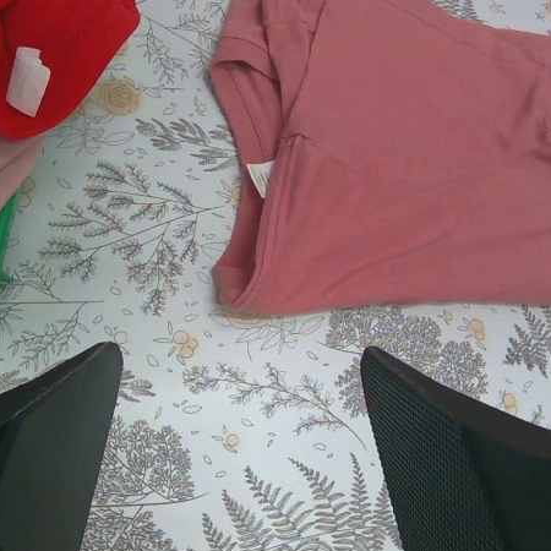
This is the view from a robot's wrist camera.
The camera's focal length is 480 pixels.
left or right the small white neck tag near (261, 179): right
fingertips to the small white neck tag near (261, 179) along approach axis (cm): 19
